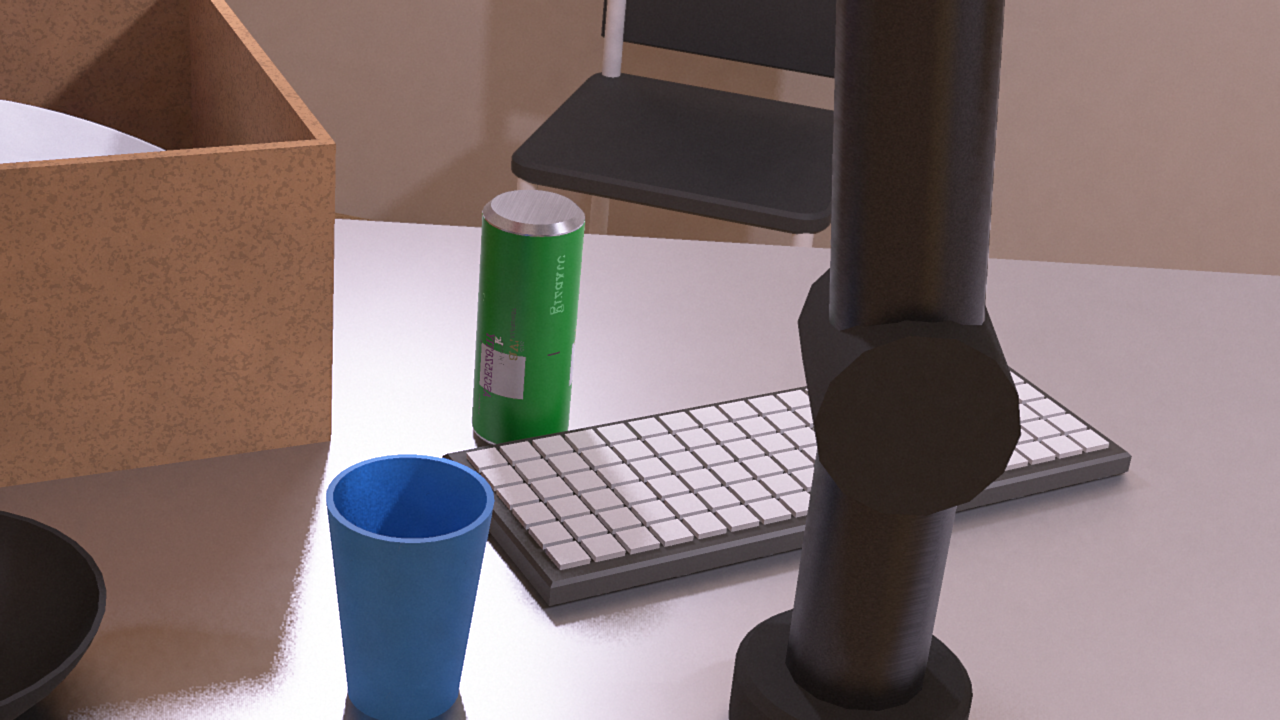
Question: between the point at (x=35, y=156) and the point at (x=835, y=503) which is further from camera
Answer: the point at (x=35, y=156)

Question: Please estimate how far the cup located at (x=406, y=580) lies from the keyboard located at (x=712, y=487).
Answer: 24.9 cm

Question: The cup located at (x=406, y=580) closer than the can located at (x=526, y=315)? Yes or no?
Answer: yes

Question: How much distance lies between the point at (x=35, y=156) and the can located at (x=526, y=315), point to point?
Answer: 29.5 cm

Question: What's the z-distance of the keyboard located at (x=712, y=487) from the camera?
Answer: 99.6 cm

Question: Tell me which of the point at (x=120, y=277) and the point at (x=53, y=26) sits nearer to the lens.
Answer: the point at (x=120, y=277)

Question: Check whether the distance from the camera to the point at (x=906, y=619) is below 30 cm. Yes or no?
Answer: no

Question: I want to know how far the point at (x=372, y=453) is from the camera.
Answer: 102.7 cm

